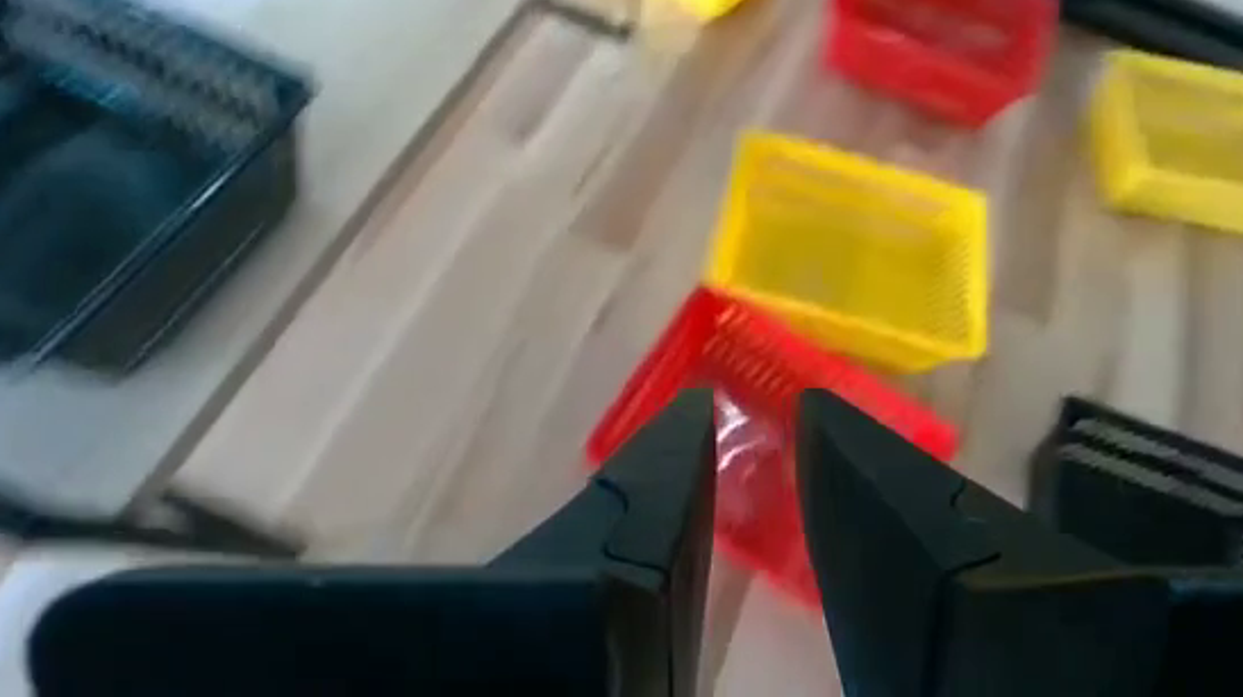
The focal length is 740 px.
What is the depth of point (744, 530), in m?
0.381
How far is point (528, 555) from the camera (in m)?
0.060
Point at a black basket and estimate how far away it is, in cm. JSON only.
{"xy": [132, 132], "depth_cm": 26.7}
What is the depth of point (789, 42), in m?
0.562
